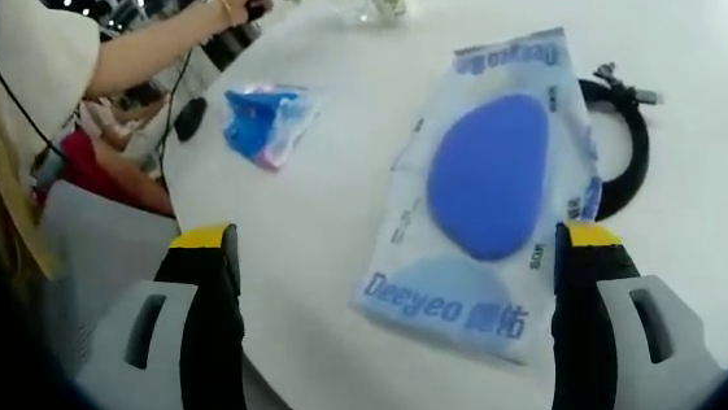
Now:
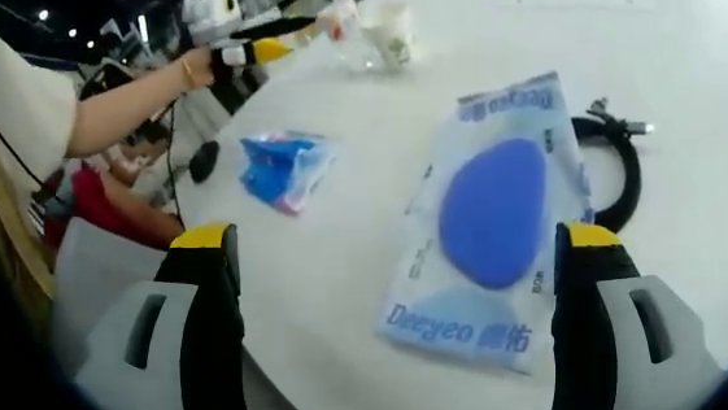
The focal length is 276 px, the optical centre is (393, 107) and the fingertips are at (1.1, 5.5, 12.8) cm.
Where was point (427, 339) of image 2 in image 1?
[408, 315]
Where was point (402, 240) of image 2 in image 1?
[387, 200]
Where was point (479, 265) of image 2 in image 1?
[471, 232]
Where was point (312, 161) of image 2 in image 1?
[295, 113]
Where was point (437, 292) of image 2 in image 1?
[423, 261]
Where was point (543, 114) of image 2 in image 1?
[547, 71]
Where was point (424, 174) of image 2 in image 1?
[415, 128]
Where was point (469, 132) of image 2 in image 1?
[465, 86]
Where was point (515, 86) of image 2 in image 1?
[518, 39]
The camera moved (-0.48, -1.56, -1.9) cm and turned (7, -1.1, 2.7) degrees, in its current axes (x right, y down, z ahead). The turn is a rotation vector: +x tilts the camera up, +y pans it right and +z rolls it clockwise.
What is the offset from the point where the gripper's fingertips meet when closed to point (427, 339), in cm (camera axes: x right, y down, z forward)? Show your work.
Match in image 1: (408, 315)
Lens distortion: too large to triangulate
Depth by eye: about 11.3 cm
Right of the camera: about 1.9 cm
Down from the camera: about 13.1 cm
From the fingertips = (right, down, depth) - fingertips = (1.9, 13.1, 11.3) - (1.1, 5.5, 12.8) = (0.8, 7.6, -1.5) cm
Between the fingers? no
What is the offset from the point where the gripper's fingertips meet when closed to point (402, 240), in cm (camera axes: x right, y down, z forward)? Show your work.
Match in image 1: (387, 200)
Lens distortion: small
Corrected for the turn = (387, 200) rotated by (-7, 1.1, -2.7) degrees = (398, 239)
Parallax in x = 398 - 402 = -4 px, too small to triangulate
Depth by eye: about 18.8 cm
Right of the camera: about 0.7 cm
Down from the camera: about 9.9 cm
From the fingertips = (right, down, depth) - fingertips = (0.7, 9.9, 18.8) - (1.1, 5.5, 12.8) = (-0.4, 4.4, 6.0) cm
Between the fingers? no
